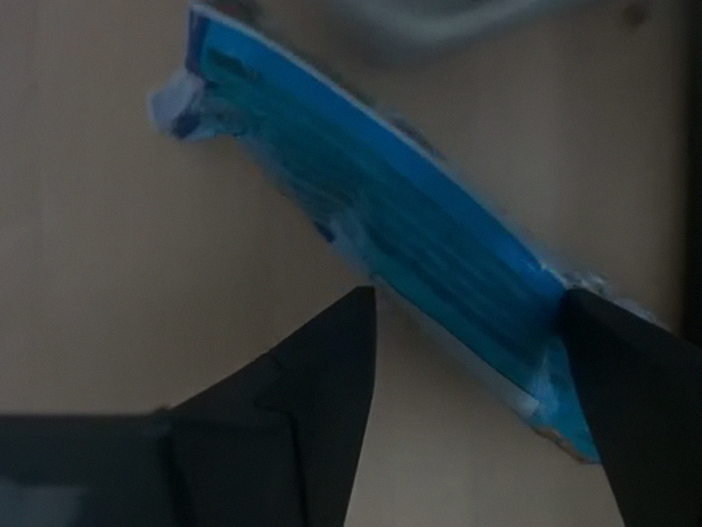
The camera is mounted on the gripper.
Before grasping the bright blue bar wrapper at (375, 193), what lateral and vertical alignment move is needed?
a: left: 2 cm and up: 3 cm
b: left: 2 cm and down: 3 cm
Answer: a
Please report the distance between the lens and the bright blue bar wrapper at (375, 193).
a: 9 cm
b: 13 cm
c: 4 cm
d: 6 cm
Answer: a
